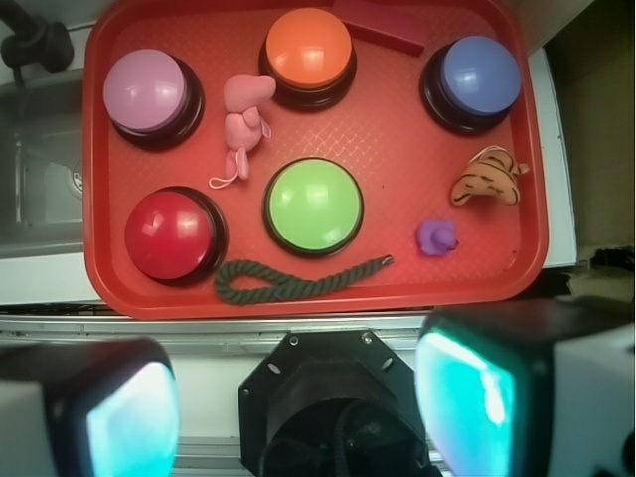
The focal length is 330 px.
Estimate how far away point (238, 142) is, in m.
0.268
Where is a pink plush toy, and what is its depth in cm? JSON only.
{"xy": [245, 91], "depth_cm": 25.0}
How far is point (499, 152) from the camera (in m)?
0.285
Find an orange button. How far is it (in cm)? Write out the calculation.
Location: (308, 40)
Opposite edges: (266, 48), (351, 48)
Apparent size = 351 - 266 = 85 px
Actual size ~ 6.9 cm
Distance = focal length * actual size / apparent size = 330 * 6.9 / 85 = 26.8 cm
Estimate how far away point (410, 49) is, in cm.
29.2
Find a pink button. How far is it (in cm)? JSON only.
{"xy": [144, 86], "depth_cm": 26.2}
